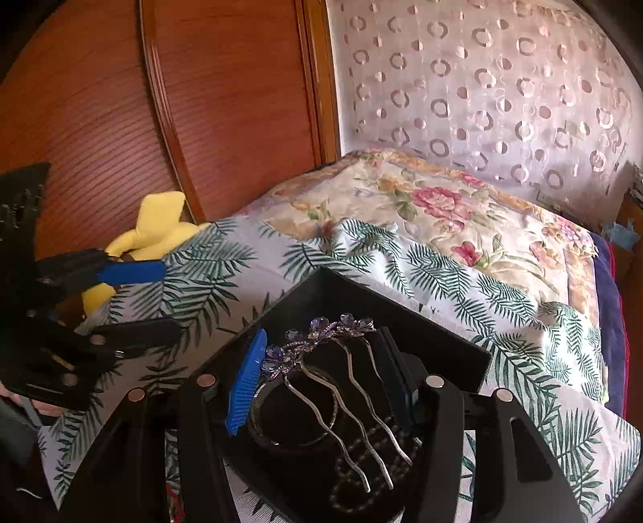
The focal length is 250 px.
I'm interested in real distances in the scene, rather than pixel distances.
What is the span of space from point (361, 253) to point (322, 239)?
0.430 ft

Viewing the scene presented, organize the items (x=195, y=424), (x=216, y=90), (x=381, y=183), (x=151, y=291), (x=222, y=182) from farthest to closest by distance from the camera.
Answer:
(x=381, y=183), (x=222, y=182), (x=216, y=90), (x=151, y=291), (x=195, y=424)

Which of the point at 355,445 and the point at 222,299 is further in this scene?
the point at 222,299

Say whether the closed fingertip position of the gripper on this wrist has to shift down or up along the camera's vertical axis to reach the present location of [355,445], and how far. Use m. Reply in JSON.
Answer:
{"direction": "down", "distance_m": 0.068}

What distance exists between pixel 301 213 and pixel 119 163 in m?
0.641

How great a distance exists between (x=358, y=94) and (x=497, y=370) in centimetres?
216.7

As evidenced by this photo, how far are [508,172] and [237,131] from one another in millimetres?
1754

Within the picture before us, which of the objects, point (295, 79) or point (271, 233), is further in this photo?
point (295, 79)

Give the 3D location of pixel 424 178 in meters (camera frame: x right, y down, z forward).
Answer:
(0.480, -0.431, 1.014)

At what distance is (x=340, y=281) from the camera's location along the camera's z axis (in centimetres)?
16.3

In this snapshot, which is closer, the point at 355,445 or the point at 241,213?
the point at 355,445

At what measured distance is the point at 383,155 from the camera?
3.728 ft

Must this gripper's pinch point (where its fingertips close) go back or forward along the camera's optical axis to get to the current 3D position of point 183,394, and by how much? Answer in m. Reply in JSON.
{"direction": "back", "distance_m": 0.062}

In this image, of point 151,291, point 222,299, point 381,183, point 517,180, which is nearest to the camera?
point 222,299

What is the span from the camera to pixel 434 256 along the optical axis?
627 mm

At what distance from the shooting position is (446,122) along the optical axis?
1.391 m

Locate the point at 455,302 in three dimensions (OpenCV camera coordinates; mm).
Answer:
(312, 71, 507)

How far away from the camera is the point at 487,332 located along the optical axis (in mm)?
427

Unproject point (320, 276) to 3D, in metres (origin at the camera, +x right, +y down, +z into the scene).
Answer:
(0.000, 0.003, 0.171)

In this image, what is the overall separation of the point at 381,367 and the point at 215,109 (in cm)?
93.8

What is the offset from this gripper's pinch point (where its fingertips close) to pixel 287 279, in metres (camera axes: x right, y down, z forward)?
(-0.034, -0.029, 0.121)

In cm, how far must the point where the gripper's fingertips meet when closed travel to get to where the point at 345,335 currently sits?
1.5

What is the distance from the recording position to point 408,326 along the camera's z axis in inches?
5.41

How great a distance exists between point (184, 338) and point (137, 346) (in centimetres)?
12.1

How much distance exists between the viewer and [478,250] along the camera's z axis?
25.23 inches

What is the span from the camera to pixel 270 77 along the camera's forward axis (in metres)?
0.771

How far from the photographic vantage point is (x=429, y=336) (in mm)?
128
